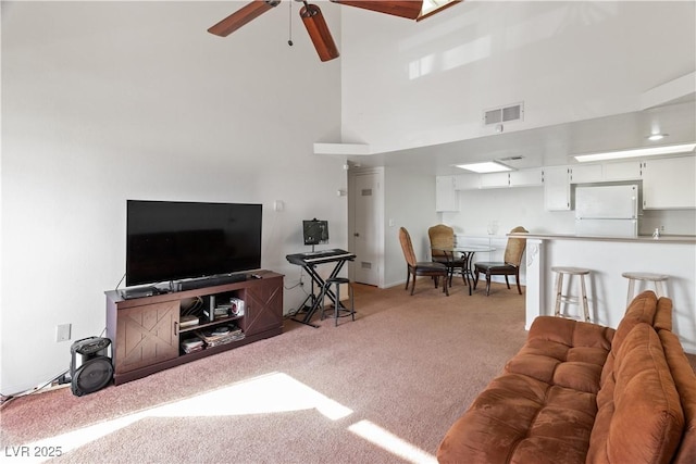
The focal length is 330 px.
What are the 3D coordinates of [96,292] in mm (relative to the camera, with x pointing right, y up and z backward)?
(-2086, -505, -2742)

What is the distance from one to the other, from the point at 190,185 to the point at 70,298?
4.45 ft

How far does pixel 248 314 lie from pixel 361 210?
325 centimetres

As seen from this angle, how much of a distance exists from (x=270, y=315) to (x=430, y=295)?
2.77 m

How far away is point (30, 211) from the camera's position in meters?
2.42

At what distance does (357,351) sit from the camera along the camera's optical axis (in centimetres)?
309

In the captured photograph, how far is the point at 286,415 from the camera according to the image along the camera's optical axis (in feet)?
6.90

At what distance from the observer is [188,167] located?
328 centimetres

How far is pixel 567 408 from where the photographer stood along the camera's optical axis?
4.84 ft

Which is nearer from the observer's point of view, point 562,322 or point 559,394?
point 559,394

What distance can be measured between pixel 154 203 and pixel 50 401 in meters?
1.55

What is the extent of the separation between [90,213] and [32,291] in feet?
2.25

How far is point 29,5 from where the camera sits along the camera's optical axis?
241cm

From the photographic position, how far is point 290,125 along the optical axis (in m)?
4.18

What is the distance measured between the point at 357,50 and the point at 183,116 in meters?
2.66

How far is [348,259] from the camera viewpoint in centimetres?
419

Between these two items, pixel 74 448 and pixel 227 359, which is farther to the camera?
pixel 227 359

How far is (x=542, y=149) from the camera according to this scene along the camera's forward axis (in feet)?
13.9

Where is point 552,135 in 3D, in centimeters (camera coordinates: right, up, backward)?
(216, 102, -349)

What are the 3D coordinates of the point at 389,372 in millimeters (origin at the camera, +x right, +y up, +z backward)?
(338, -1132, -2670)

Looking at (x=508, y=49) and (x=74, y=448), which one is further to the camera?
(x=508, y=49)

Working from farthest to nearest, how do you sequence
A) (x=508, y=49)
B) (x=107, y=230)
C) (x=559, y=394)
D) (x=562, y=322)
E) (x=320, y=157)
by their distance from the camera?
1. (x=320, y=157)
2. (x=508, y=49)
3. (x=107, y=230)
4. (x=562, y=322)
5. (x=559, y=394)

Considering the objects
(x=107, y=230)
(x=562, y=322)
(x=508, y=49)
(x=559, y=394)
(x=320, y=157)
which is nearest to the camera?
(x=559, y=394)
